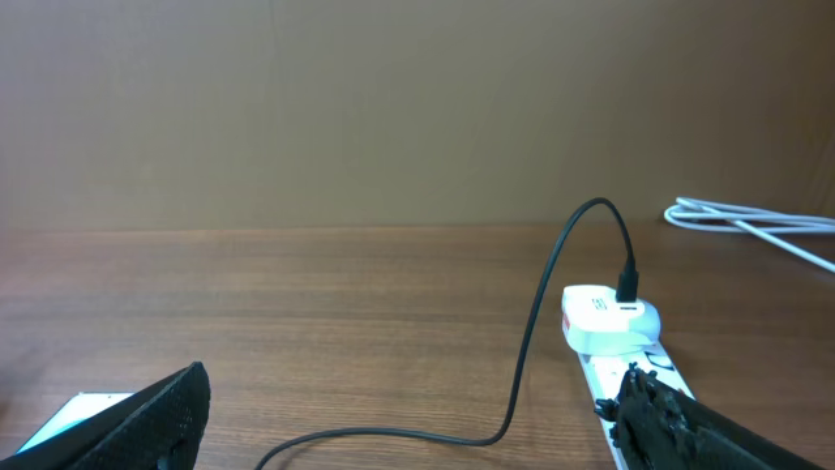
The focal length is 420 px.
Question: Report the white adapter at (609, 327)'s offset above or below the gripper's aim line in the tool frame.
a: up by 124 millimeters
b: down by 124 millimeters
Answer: b

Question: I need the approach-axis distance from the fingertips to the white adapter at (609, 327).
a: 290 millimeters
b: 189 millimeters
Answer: b

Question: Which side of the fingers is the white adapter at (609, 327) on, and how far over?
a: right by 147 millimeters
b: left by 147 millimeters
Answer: a

